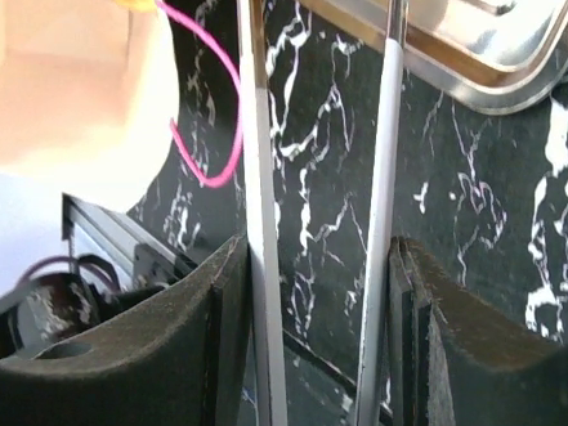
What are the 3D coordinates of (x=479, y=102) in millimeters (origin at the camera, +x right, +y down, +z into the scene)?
(91, -51, 248)

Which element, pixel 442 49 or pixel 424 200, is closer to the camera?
pixel 442 49

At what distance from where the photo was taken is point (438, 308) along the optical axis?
0.090 m

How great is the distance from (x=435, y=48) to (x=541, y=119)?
6.8 centimetres

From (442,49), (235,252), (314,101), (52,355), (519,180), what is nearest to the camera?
(52,355)

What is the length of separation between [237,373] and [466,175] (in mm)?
189

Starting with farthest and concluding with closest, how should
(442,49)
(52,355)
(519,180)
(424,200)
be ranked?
(424,200), (442,49), (519,180), (52,355)

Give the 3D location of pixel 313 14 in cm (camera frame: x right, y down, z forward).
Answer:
(1.9, -12.6, 34.9)

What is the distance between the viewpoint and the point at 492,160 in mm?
257

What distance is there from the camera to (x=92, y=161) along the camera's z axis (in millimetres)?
388

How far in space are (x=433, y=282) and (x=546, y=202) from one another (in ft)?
0.526

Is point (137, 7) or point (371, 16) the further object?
point (137, 7)

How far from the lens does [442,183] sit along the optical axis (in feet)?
0.927

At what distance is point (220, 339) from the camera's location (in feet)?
0.328

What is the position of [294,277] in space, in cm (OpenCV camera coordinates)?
(0.8, 4.4, 39.2)

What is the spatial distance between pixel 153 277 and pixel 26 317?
0.140 meters

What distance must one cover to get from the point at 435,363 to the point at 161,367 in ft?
0.113

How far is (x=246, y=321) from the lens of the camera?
0.411 ft

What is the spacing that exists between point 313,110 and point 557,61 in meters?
0.168

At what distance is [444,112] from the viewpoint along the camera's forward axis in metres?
0.276

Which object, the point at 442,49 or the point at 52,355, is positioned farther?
the point at 442,49

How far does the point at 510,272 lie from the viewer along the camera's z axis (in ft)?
0.839

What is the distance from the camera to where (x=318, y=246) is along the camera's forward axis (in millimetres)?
368
